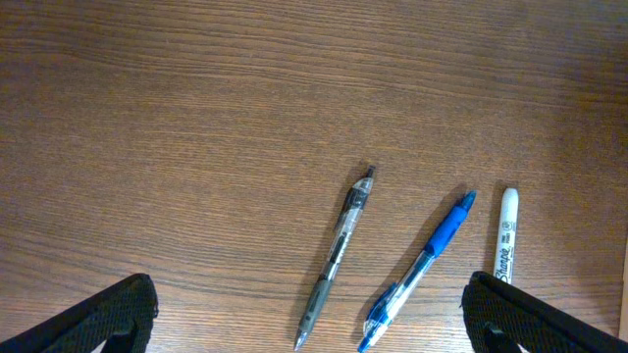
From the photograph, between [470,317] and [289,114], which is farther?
[289,114]

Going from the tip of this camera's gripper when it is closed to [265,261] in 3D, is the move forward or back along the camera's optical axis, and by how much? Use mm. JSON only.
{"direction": "forward", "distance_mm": 141}

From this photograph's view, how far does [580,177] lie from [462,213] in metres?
0.10

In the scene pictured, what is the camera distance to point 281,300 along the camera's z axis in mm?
236

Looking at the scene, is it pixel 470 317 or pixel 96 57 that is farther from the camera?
pixel 96 57

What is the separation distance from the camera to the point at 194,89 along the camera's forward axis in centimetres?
24.0

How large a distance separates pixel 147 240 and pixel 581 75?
14.14 inches

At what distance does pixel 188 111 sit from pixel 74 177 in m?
0.10

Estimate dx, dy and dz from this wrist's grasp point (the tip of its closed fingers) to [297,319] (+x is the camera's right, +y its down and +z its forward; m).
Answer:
(-0.011, 0.072, 0.141)

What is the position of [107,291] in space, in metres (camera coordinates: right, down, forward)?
(-0.052, 0.029, 0.079)

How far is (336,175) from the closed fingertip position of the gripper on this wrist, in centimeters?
15.1

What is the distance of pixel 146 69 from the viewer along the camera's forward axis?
24.0 cm

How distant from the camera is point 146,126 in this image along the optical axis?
238 mm

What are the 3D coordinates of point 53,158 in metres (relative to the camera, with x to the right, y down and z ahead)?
(-0.194, -0.014, 0.235)

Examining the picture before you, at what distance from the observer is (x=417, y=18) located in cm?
24.8

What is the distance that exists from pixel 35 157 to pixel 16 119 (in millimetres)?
32

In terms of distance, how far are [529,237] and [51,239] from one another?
36.0 cm

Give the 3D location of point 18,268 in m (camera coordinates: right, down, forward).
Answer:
(-0.217, 0.066, 0.231)

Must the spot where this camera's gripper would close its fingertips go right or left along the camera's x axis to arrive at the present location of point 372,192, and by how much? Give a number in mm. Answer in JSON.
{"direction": "right", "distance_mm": 45}

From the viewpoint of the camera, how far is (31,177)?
234 mm

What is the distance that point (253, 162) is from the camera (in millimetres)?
239

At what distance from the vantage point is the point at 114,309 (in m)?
0.08

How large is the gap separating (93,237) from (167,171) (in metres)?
0.07

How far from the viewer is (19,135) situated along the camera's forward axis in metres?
0.23

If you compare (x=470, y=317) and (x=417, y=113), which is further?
(x=417, y=113)
